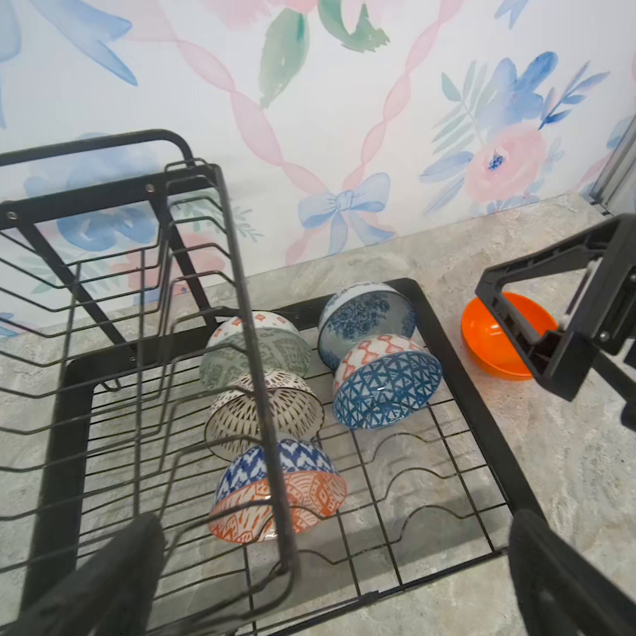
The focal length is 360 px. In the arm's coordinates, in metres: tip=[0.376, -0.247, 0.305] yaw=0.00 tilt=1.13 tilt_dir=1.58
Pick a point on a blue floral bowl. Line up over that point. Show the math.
Blue floral bowl: pixel (367, 310)
Spot straight below the gripper: (336, 600)
Offset right in the image ≈ 0.040 m
Offset up in the image ≈ 0.273 m
Image right, in the arm's axes = (cos(yaw), sin(yaw)) = (cos(0.00), sin(0.00)) = (1.000, 0.000)
Image up, in the arm's axes = (-sin(yaw), cos(yaw)) = (0.000, 1.000)
Move = offset right × image right + offset up × image up = 0.040 × (1.000, 0.000) + 0.273 × (0.000, 1.000) = (0.040, 0.273) m
New position = tip + move = (0.376, -0.247) + (0.040, 0.273) = (0.416, 0.026) m
Length of the move = √(0.040² + 0.273²) = 0.276 m
Lined up to begin with (within 0.02 m)? 0.276 ≥ 0.02, so no
